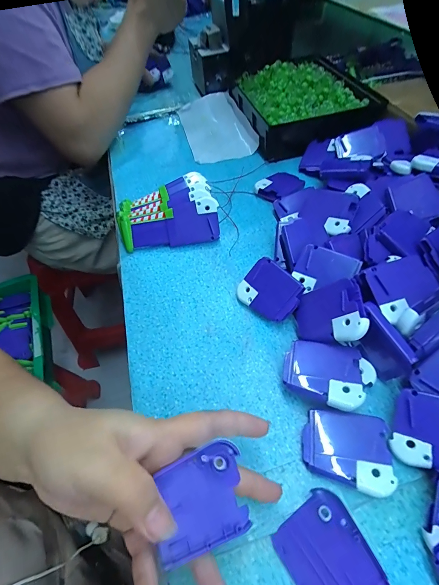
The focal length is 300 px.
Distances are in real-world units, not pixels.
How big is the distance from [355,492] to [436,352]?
125 millimetres

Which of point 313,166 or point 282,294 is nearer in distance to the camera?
point 282,294

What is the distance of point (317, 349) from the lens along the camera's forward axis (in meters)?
0.257

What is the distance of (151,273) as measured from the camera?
354 millimetres

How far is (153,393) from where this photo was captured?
271mm

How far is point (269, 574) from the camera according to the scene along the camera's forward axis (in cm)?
19.5

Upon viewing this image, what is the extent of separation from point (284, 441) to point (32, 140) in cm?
57.6

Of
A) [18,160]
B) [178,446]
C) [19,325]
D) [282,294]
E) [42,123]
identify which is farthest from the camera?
[19,325]

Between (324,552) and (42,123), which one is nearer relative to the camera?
(324,552)

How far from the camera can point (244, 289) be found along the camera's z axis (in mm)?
311

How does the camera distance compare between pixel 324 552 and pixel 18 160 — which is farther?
pixel 18 160

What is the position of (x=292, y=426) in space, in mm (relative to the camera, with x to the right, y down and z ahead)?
(60, 110, 245)

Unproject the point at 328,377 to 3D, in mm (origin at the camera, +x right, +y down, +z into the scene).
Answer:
(88, 68, 241)

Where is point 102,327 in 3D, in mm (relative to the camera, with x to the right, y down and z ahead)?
(-381, 113, 970)

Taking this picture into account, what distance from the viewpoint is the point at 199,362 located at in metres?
0.285

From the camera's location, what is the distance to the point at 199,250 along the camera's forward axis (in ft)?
1.205

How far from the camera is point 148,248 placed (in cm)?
37.3

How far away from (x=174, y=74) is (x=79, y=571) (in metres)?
0.810

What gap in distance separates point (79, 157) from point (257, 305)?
1.498ft

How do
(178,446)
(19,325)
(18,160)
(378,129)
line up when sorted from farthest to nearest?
(19,325)
(18,160)
(378,129)
(178,446)

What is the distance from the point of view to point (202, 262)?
35.8cm

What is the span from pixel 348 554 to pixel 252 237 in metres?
0.302

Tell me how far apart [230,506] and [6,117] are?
585 mm
